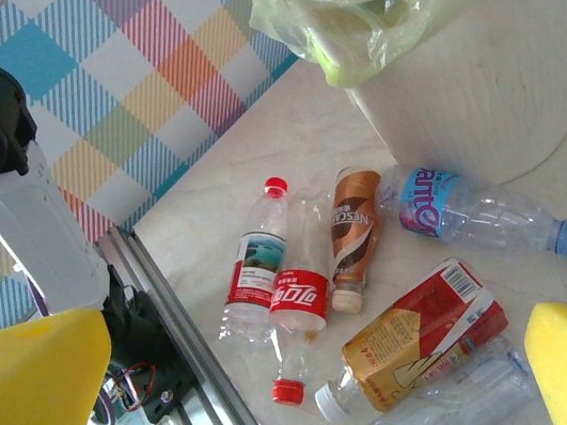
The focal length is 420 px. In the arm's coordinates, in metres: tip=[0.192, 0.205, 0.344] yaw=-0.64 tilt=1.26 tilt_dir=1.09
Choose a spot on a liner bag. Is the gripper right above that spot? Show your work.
Liner bag: at (324, 9)
Going straight down, the gripper lands: below the image
Gap right in the image ≈ -0.013 m
Gap up in the image ≈ 0.262 m
Image right, in the arm's axes = (cos(yaw), sin(yaw)) = (cos(-0.64), sin(-0.64)) = (0.802, -0.597)
Image up, in the arm's axes = (-sin(yaw), cos(yaw)) = (0.597, 0.802)
Move = gap right × image right + gap up × image up = -0.013 × (0.802, -0.597) + 0.262 × (0.597, 0.802) = (0.146, 0.218) m
Target = tip + move = (0.192, 0.205) + (0.146, 0.218) = (0.338, 0.423) m
Length of the move = √(0.146² + 0.218²) = 0.262 m
Lined up (within 0.02 m)? 0.262 ≥ 0.02, so no
